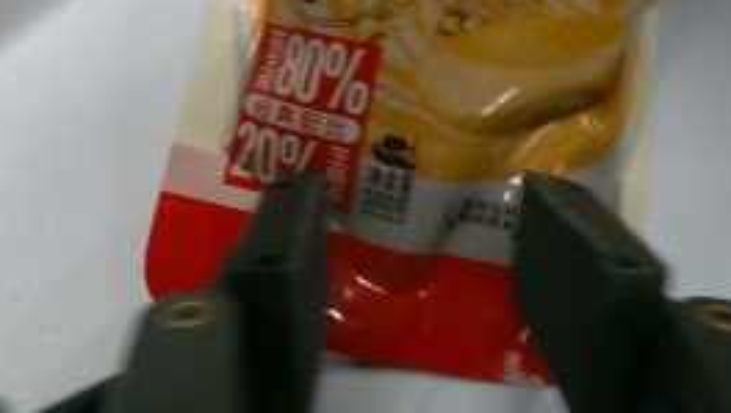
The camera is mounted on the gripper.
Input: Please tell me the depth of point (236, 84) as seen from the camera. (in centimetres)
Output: Around 10.3 cm.
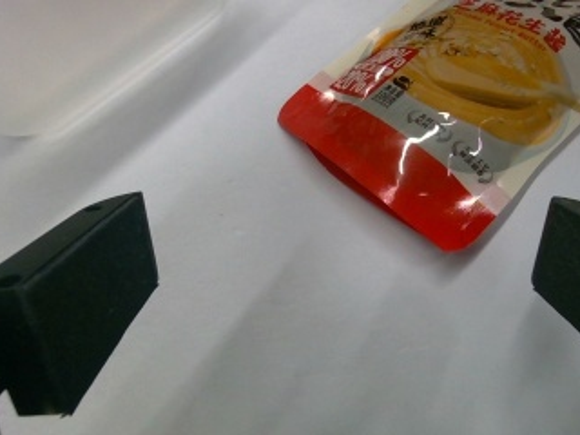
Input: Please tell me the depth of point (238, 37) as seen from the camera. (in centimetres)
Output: Around 19.3 cm.
